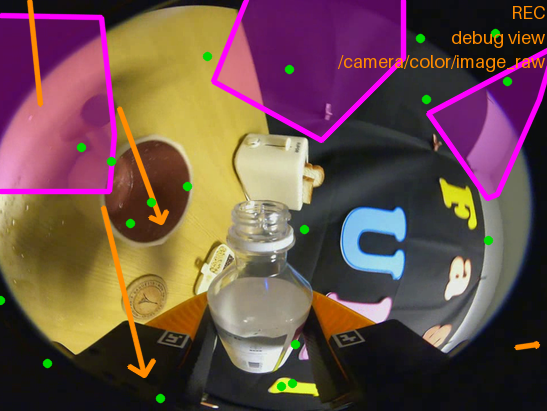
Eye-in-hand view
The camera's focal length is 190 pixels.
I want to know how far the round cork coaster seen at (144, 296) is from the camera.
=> 181 millimetres
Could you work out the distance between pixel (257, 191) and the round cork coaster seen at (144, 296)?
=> 369 millimetres
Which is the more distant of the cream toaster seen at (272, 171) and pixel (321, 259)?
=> pixel (321, 259)
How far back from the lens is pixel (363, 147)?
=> 859 millimetres
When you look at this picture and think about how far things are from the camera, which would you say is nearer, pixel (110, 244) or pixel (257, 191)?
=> pixel (110, 244)
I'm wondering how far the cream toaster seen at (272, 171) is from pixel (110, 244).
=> 327 millimetres
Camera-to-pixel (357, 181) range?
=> 764 millimetres
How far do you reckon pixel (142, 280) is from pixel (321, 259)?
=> 569 millimetres
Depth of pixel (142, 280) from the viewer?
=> 185 millimetres
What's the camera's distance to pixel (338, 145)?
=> 877 millimetres
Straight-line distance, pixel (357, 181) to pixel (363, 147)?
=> 269 millimetres
